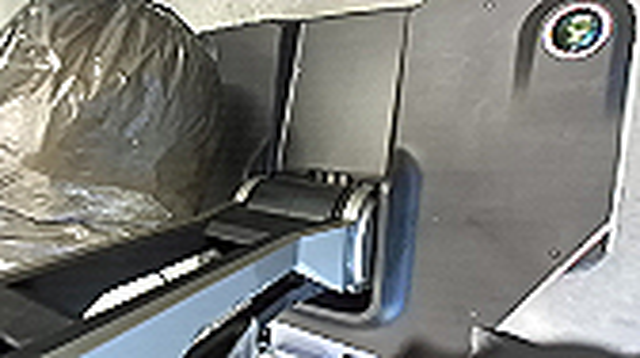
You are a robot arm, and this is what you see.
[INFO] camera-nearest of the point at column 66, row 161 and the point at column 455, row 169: the point at column 66, row 161
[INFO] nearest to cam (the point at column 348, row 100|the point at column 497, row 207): the point at column 497, row 207
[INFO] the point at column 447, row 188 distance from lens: 39.5cm
